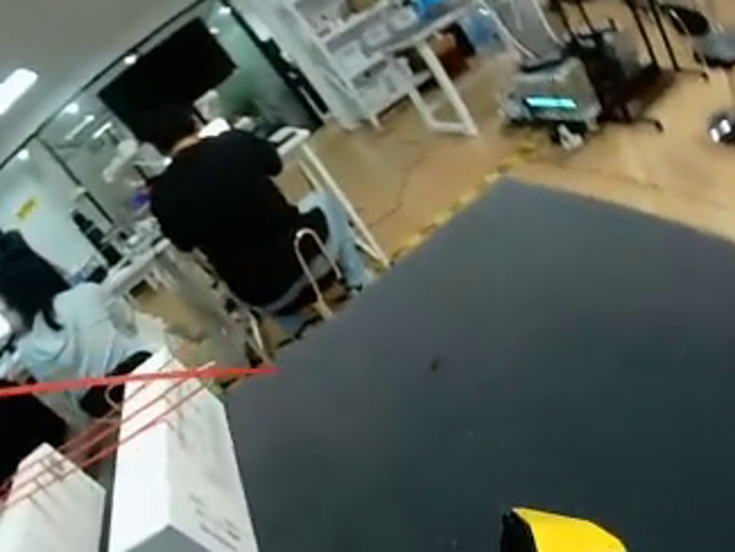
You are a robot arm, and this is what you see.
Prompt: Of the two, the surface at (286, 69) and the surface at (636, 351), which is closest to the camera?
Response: Closer: the surface at (636, 351)

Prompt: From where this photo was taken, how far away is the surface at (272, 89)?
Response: 5.56m from the camera.

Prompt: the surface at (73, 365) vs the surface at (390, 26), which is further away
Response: The surface at (390, 26) is further away.

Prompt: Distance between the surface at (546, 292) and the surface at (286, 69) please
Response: Somewhere around 5.77m.

